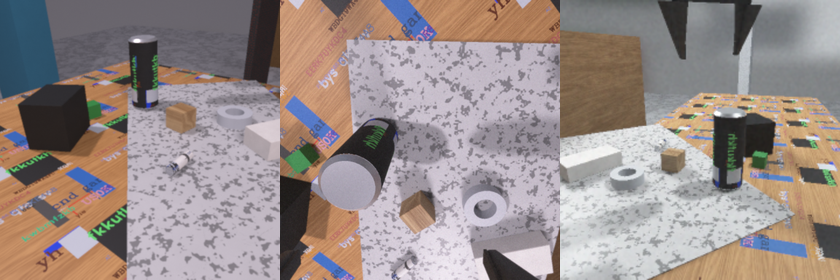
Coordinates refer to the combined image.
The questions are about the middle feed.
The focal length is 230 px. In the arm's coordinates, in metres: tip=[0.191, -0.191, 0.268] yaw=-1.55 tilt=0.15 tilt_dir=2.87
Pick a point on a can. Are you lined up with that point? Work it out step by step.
Can: at (359, 166)
Going straight down, the gripper lands at: (414, 126)
Offset right in the picture: about -0.037 m
Offset up in the picture: about 0.004 m
Picture right, in the arm's axes = (cos(yaw), sin(yaw)) = (cos(-1.55), sin(-1.55)) = (0.021, -1.000)
Picture up, in the arm's axes = (-sin(yaw), cos(yaw)) = (1.000, 0.021)
Move = offset right * picture right + offset up * picture up = -0.037 * (0.021, -1.000) + 0.004 * (1.000, 0.021) = (0.003, 0.037) m
Goal = tip + move = (0.191, -0.191) + (0.003, 0.037) = (0.194, -0.154) m
Length of the move = sqrt(0.003^2 + 0.037^2) = 0.037 m
Lined up (within 0.02 m)? 0.037 >= 0.02, so no
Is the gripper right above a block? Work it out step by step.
Block: at (417, 212)
Going straight down, the gripper lands at: (414, 126)
Offset right in the picture: about 0.006 m
Offset up in the picture: about -0.110 m
Picture right, in the arm's axes = (cos(yaw), sin(yaw)) = (cos(-1.55), sin(-1.55)) = (0.021, -1.000)
Picture up, in the arm's axes = (-sin(yaw), cos(yaw)) = (1.000, 0.021)
Move = offset right * picture right + offset up * picture up = 0.006 * (0.021, -1.000) + (-0.110) * (1.000, 0.021) = (-0.110, -0.008) m
Goal = tip + move = (0.191, -0.191) + (-0.110, -0.008) = (0.081, -0.199) m
Length of the move = sqrt((-0.110)^2 + (-0.008)^2) = 0.110 m
Lined up (within 0.02 m)? 0.110 >= 0.02, so no
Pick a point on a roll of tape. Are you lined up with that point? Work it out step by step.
Roll of tape: at (486, 214)
Going straight down, the gripper lands at: (414, 126)
Offset right in the picture: about 0.104 m
Offset up in the picture: about -0.129 m
Picture right, in the arm's axes = (cos(yaw), sin(yaw)) = (cos(-1.55), sin(-1.55)) = (0.021, -1.000)
Picture up, in the arm's axes = (-sin(yaw), cos(yaw)) = (1.000, 0.021)
Move = offset right * picture right + offset up * picture up = 0.104 * (0.021, -1.000) + (-0.129) * (1.000, 0.021) = (-0.127, -0.107) m
Goal = tip + move = (0.191, -0.191) + (-0.127, -0.107) = (0.064, -0.298) m
Length of the move = sqrt((-0.127)^2 + (-0.107)^2) = 0.166 m
Lined up (within 0.02 m)? 0.166 >= 0.02, so no
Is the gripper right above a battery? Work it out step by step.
Battery: at (404, 268)
Going straight down, the gripper lands at: (414, 126)
Offset right in the picture: about -0.017 m
Offset up in the picture: about -0.234 m
Picture right, in the arm's axes = (cos(yaw), sin(yaw)) = (cos(-1.55), sin(-1.55)) = (0.021, -1.000)
Picture up, in the arm's axes = (-sin(yaw), cos(yaw)) = (1.000, 0.021)
Move = offset right * picture right + offset up * picture up = -0.017 * (0.021, -1.000) + (-0.234) * (1.000, 0.021) = (-0.234, 0.012) m
Goal = tip + move = (0.191, -0.191) + (-0.234, 0.012) = (-0.043, -0.179) m
Length of the move = sqrt((-0.234)^2 + 0.012^2) = 0.234 m
Lined up (within 0.02 m)? 0.234 >= 0.02, so no
